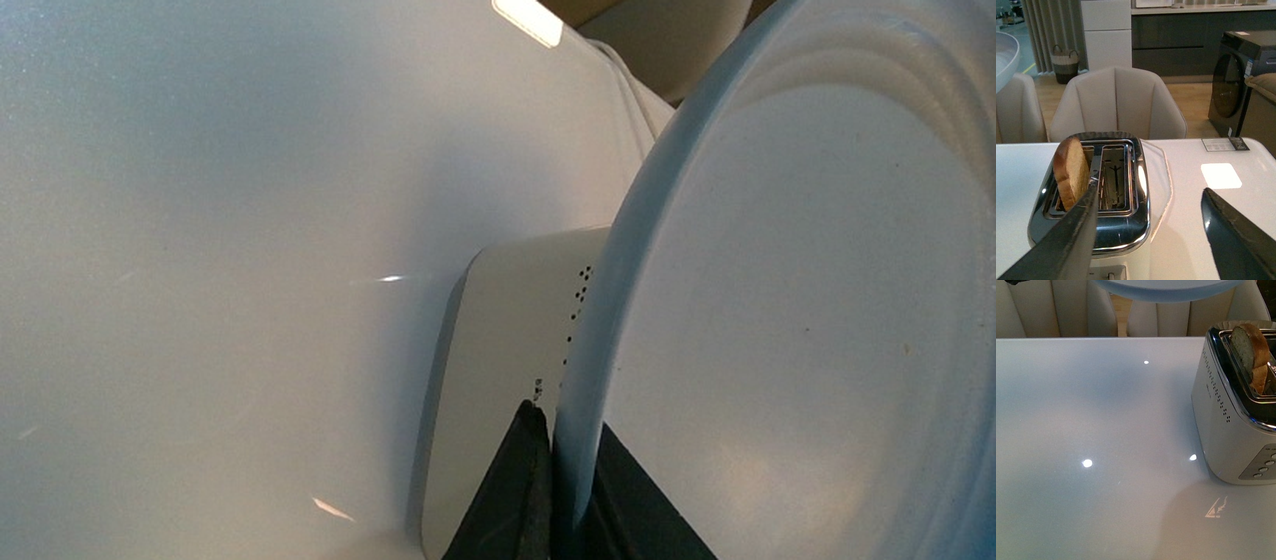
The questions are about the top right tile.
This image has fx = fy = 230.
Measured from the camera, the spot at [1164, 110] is 85.7 centimetres away.
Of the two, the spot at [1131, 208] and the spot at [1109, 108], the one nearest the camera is the spot at [1131, 208].
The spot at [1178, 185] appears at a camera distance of 58.5 centimetres.
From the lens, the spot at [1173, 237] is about 46.2 centimetres away.
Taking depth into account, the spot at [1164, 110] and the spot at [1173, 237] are 49.7 centimetres apart.
